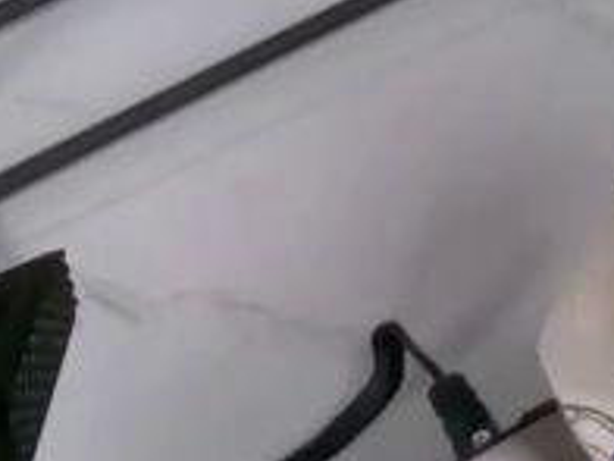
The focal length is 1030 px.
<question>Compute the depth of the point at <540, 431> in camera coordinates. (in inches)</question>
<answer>20.4 inches</answer>
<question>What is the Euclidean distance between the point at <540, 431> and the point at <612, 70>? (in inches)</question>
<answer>16.8 inches</answer>
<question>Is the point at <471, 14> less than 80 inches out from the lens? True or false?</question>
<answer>true</answer>
